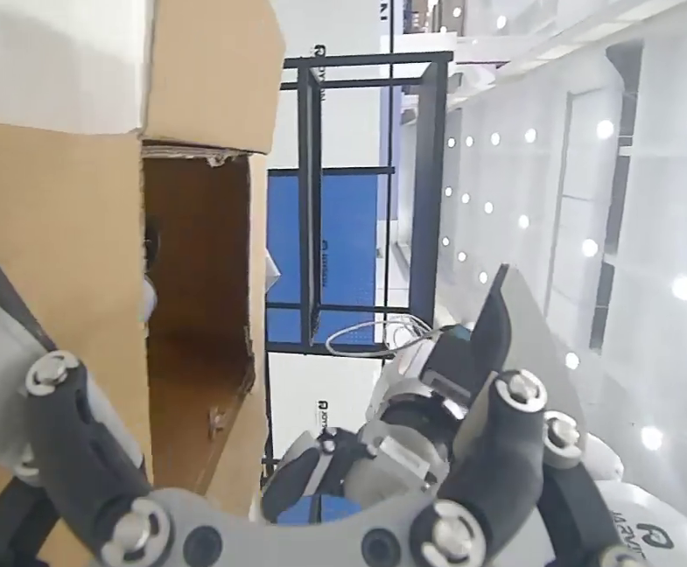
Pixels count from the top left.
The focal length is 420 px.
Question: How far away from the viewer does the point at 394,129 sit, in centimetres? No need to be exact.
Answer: 304 centimetres from the camera.

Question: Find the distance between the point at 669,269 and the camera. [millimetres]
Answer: Its depth is about 3918 millimetres.

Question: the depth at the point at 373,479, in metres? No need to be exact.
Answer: It's 0.30 metres away.

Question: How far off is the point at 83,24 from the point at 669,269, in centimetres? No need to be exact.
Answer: approx 475 centimetres

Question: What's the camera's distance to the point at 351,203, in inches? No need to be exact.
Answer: Roughly 126 inches from the viewpoint.

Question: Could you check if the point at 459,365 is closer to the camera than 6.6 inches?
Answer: No.

